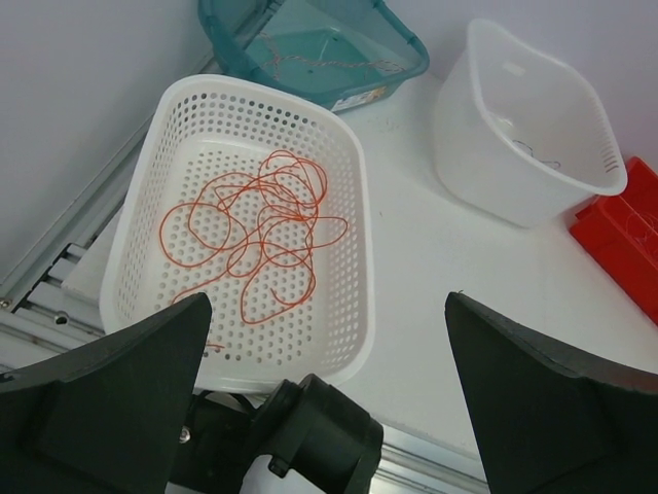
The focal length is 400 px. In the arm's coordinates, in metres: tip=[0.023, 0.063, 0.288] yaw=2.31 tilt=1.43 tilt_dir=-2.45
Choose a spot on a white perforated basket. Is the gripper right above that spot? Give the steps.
White perforated basket: pixel (218, 124)
Where the gripper would land: (214, 421)
Gap right in the image ≈ -0.048 m
Gap up in the image ≈ 0.355 m
Image right, in the arm's axes = (cos(yaw), sin(yaw)) = (cos(2.31), sin(2.31)) = (-0.674, 0.739)
Image up, in the arm's axes = (-sin(yaw), cos(yaw)) = (-0.739, -0.674)
Move = gap right * image right + gap up * image up = -0.048 * (-0.674, 0.739) + 0.355 * (-0.739, -0.674) = (-0.230, -0.275) m
New position = tip + move = (0.023, 0.063) + (-0.230, -0.275) = (-0.207, -0.212) m
Length of the move = sqrt((-0.230)^2 + (-0.275)^2) = 0.359 m
Lined up (within 0.02 m)? 0.359 >= 0.02, so no
